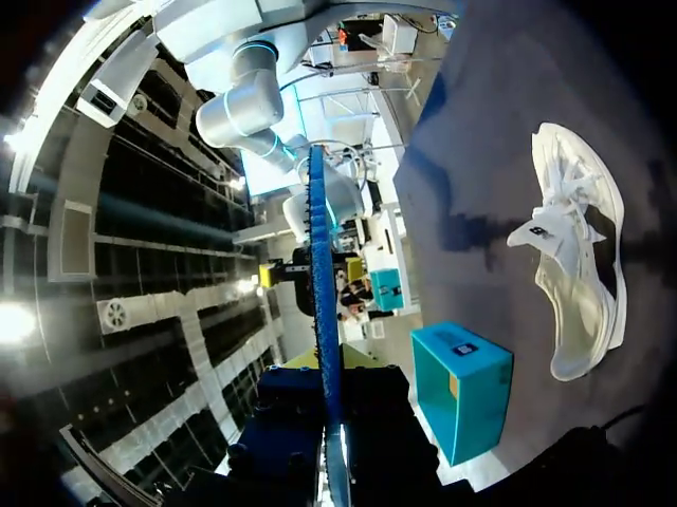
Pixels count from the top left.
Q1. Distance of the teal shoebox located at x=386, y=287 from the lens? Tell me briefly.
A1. About 1.54 m.

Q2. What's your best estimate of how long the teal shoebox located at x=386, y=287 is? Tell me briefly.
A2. About 0.29 m.

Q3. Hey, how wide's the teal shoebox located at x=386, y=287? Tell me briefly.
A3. Maybe 0.19 m.

